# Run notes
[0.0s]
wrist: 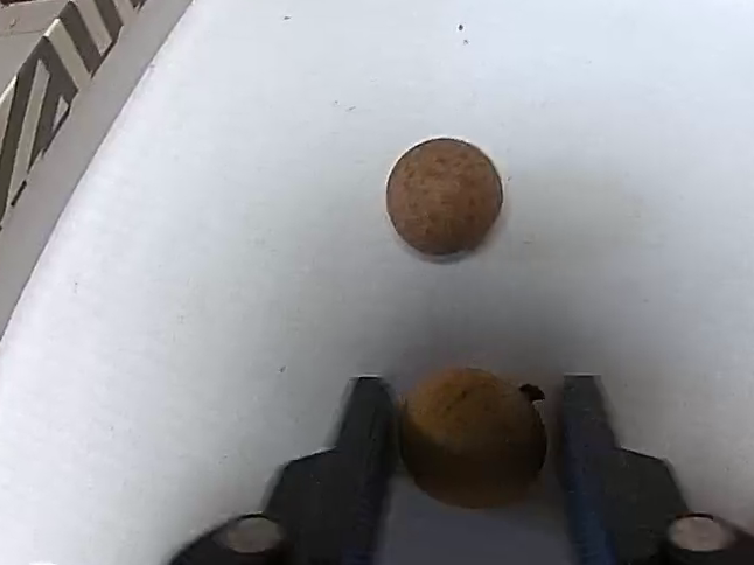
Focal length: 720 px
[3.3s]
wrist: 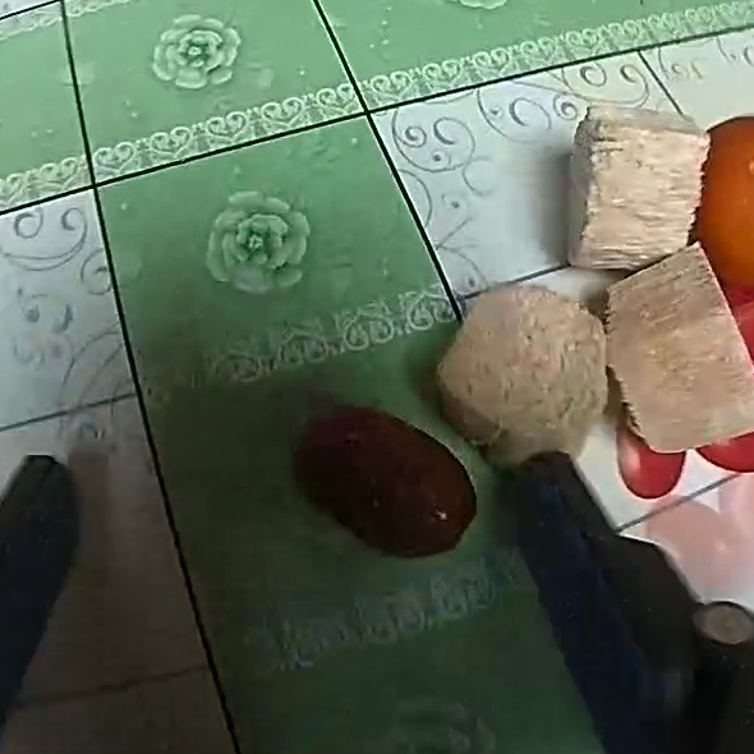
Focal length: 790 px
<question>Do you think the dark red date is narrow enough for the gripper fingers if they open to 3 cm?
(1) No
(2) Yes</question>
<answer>(2)</answer>
